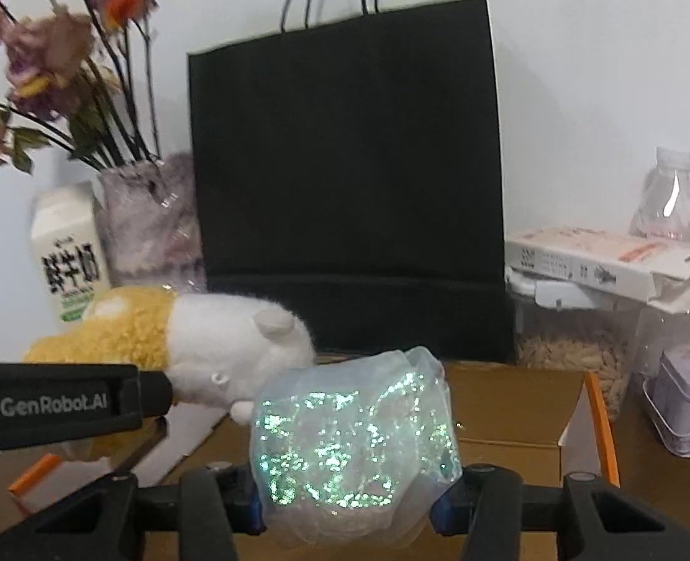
(1) Could you estimate how far the point at (617, 365) is from the camera?
Solution: 31.3 centimeters
(2) How much distance separates the camera from the point at (352, 514)?
Solution: 8.9 centimeters
(3) depth from camera for the point at (89, 104)
Solution: 34.3 centimeters
(4) Please tell me the depth of the point at (140, 158) as seen from the camera.
Solution: 38.5 centimeters
(5) What's the range from the camera to the point at (412, 108)?
Solution: 29.9 centimeters
(6) I'd like to know the distance between the point at (617, 365) and the point at (552, 45).
Solution: 28.1 centimeters
(7) the depth at the point at (600, 282)?
Solution: 27.7 centimeters
